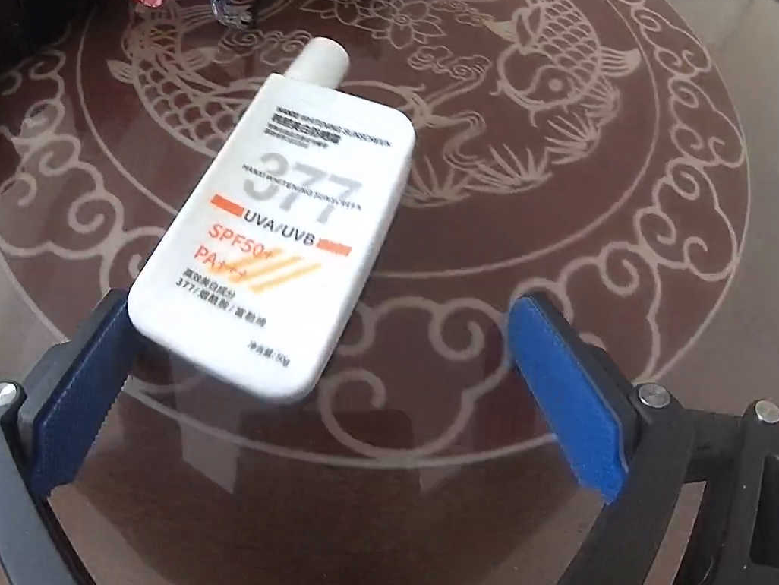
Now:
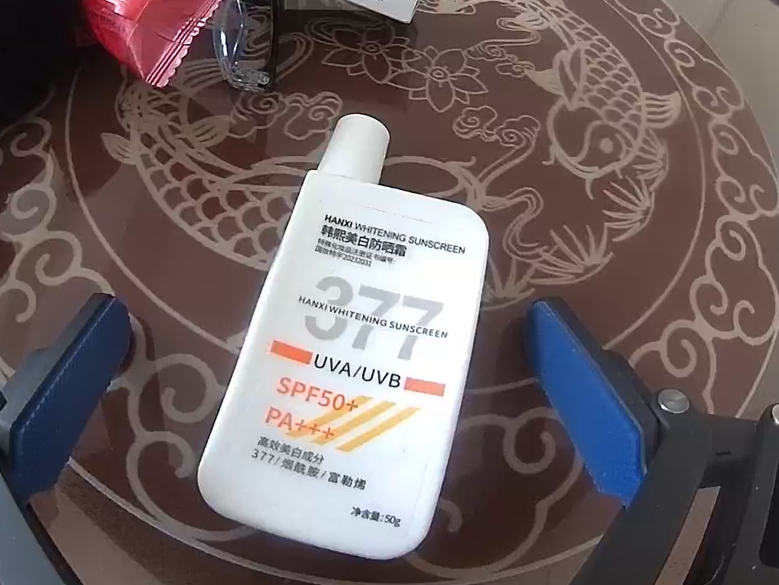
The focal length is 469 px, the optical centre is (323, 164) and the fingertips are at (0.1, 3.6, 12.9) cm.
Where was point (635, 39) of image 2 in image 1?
[600, 3]
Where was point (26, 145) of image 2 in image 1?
[43, 71]
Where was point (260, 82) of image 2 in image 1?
[244, 19]
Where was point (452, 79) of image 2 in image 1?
[413, 24]
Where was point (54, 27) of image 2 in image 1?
out of view
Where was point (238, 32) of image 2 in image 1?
out of view
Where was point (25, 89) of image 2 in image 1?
[46, 26]
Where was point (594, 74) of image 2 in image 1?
[552, 27]
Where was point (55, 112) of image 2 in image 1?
[69, 45]
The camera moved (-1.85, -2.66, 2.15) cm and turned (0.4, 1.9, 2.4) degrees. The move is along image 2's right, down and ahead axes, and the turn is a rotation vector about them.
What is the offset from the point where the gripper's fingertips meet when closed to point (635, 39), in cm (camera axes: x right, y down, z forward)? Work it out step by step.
Match in image 1: (600, 3)
Lens distortion: too large to triangulate
Depth by eye ≈ 18.3 cm
Right of the camera ≈ 15.0 cm
Down from the camera ≈ -6.0 cm
Offset = (right, down, depth) - fingertips = (15.0, -6.0, 18.3) - (0.1, 3.6, 12.9) = (14.9, -9.6, 5.4) cm
Between the fingers? no
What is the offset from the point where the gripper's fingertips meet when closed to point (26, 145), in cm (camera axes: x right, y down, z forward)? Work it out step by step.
Match in image 1: (43, 71)
Lens distortion: too large to triangulate
Depth by eye ≈ 14.7 cm
Right of the camera ≈ -10.9 cm
Down from the camera ≈ -0.7 cm
Offset = (right, down, depth) - fingertips = (-10.9, -0.7, 14.7) - (0.1, 3.6, 12.9) = (-11.0, -4.3, 1.8) cm
Between the fingers? no
